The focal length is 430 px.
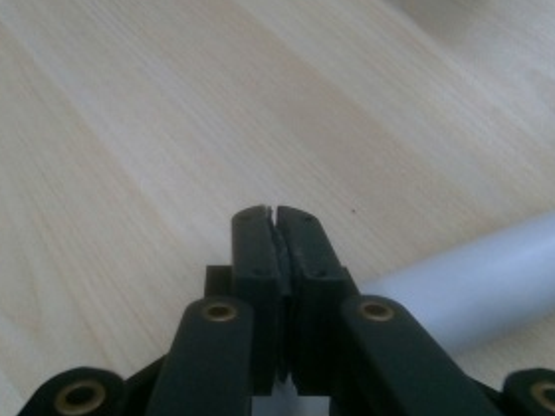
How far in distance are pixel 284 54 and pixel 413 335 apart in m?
0.132

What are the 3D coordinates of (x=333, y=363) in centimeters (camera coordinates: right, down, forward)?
(1.0, 2.8, 7.7)

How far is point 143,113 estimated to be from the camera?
151 mm

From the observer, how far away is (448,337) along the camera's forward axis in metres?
0.101

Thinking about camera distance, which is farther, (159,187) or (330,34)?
(330,34)

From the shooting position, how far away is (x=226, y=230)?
0.137 meters

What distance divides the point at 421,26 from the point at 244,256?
0.147m

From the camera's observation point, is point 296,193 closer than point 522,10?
Yes

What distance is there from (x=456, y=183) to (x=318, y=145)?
4.9 centimetres

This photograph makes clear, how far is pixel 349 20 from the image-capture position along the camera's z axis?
182 mm

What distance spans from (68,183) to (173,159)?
36 mm

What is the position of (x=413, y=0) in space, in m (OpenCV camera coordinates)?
(0.057, -0.089, 0.192)

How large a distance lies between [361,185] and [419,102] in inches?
1.75

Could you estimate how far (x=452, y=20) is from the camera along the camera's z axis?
189 mm

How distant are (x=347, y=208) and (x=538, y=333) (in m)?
0.067

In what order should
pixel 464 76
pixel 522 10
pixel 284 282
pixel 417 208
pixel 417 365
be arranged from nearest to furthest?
pixel 417 365 → pixel 284 282 → pixel 417 208 → pixel 464 76 → pixel 522 10

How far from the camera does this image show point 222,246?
134mm

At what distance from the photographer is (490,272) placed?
12.9cm

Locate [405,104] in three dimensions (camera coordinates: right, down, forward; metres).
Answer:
(0.047, -0.039, 0.167)

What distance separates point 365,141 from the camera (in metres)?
0.158

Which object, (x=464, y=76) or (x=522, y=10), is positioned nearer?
(x=464, y=76)

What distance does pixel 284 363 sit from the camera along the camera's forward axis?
8.3cm

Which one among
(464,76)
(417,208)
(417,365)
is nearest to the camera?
(417,365)
